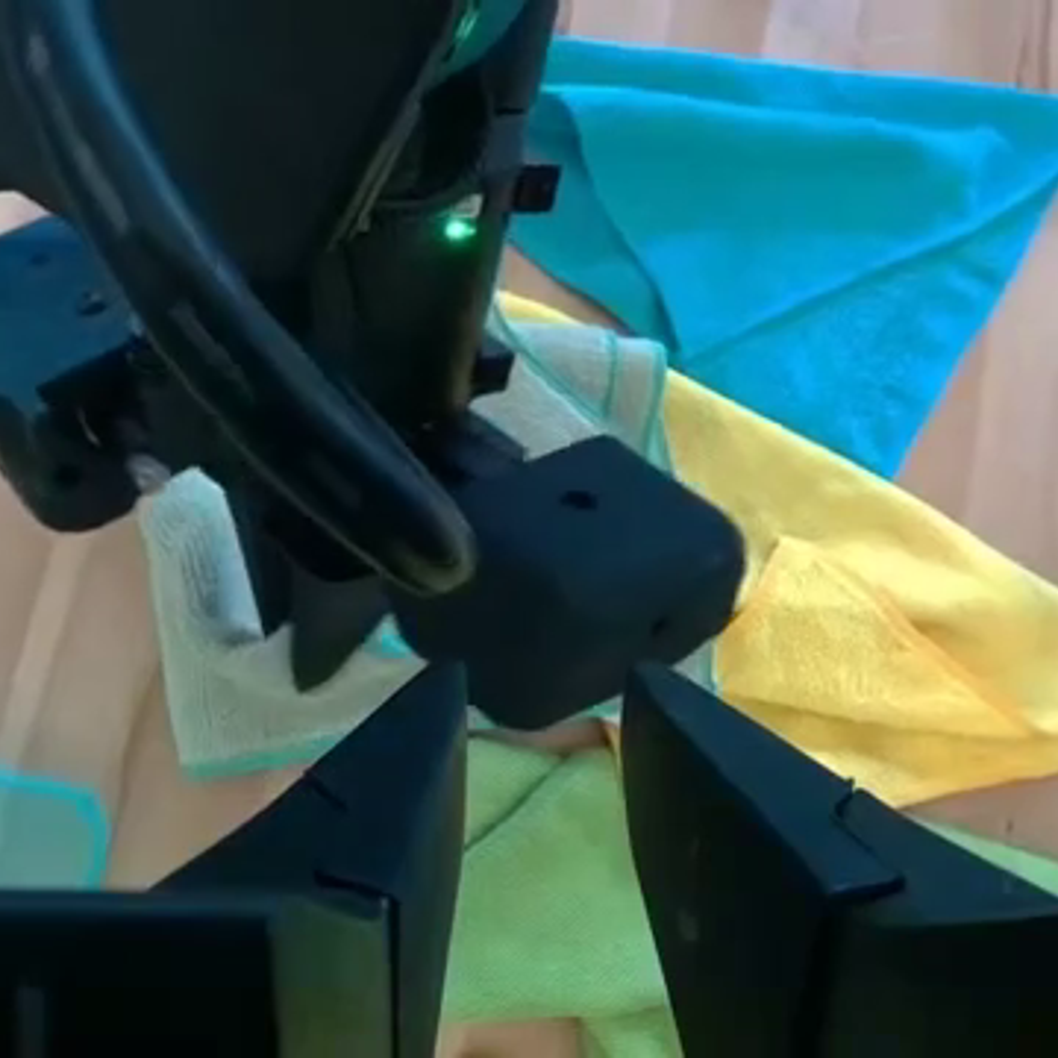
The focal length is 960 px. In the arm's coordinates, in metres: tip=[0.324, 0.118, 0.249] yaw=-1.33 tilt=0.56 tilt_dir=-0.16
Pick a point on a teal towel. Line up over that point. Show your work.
Teal towel: at (800, 207)
Where the gripper would land: (330, 702)
Error right in the image ≈ 0.204 m
Error up in the image ≈ 0.217 m
Image right, in the arm's axes = (cos(yaw), sin(yaw)) = (cos(-1.33), sin(-1.33)) = (0.238, -0.971)
Image up, in the arm's axes = (-sin(yaw), cos(yaw)) = (0.971, 0.238)
Move = error right × image right + error up × image up = 0.204 × (0.238, -0.971) + 0.217 × (0.971, 0.238) = (0.259, -0.146) m
New position = tip + move = (0.324, 0.118) + (0.259, -0.146) = (0.583, -0.028) m
Distance to move = √(0.259² + (-0.146)²) = 0.297 m
Lined up already (within 0.02 m)? 0.297 ≥ 0.02, so no
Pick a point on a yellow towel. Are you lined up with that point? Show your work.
Yellow towel: at (918, 662)
Where the gripper would land: (330, 702)
Error right in the image ≈ 0.242 m
Error up in the image ≈ 0.015 m
Image right, in the arm's axes = (cos(yaw), sin(yaw)) = (cos(-1.33), sin(-1.33)) = (0.238, -0.971)
Image up, in the arm's axes = (-sin(yaw), cos(yaw)) = (0.971, 0.238)
Move = error right × image right + error up × image up = 0.242 × (0.238, -0.971) + 0.015 × (0.971, 0.238) = (0.072, -0.231) m
New position = tip + move = (0.324, 0.118) + (0.072, -0.231) = (0.396, -0.113) m
Distance to move = √(0.072² + (-0.231)²) = 0.242 m
Lined up (within 0.02 m)? 0.242 ≥ 0.02, so no
